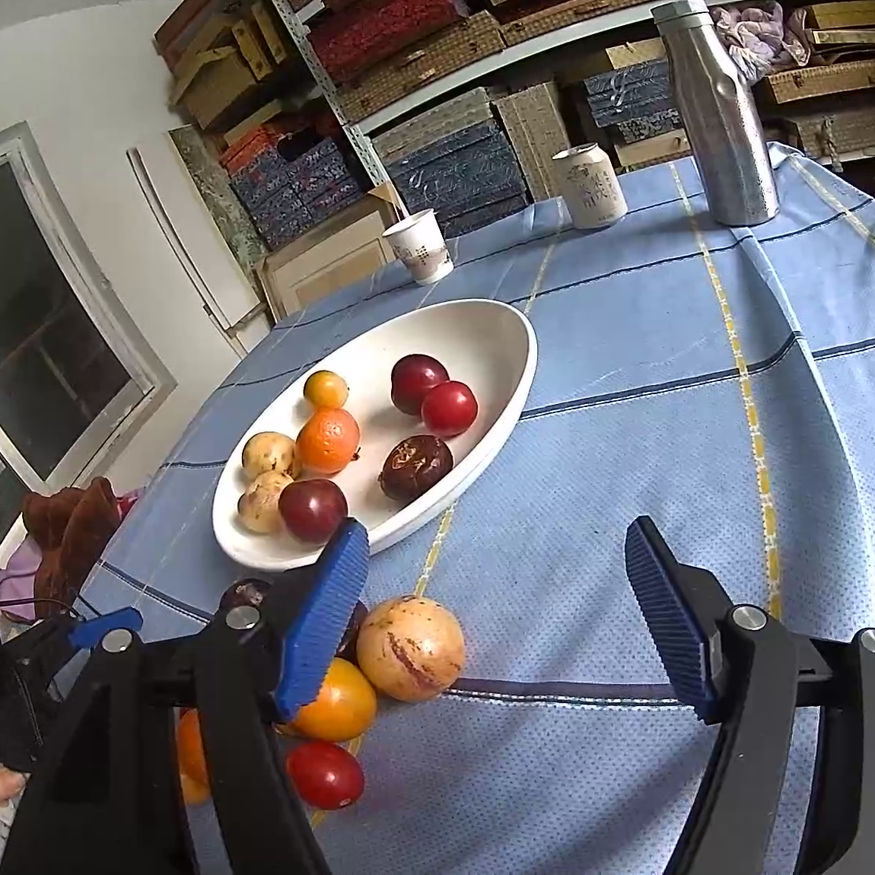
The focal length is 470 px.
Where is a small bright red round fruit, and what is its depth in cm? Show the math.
Pixel: (451, 409)
Edges: (424, 422), (474, 396)
Size in the image = √((474 - 424)² + (422 - 396)²) = 56 px
Real size ≈ 3.3 cm
Depth = focal length · real size / size in the image = 470 · 3.3 / 56 = 27.7 cm
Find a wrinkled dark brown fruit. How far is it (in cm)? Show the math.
Pixel: (418, 461)
Edges: (383, 492), (444, 441)
Size in the image = √((444 - 383)² + (492 - 441)²) = 80 px
Real size ≈ 4.3 cm
Depth = focal length · real size / size in the image = 470 · 4.3 / 80 = 25.3 cm
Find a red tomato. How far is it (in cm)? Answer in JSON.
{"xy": [320, 770], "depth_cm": 12.1}
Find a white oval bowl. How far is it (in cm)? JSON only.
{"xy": [485, 344], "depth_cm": 34.1}
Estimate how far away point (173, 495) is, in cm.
43.2
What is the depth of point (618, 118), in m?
1.10
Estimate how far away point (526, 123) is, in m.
1.20
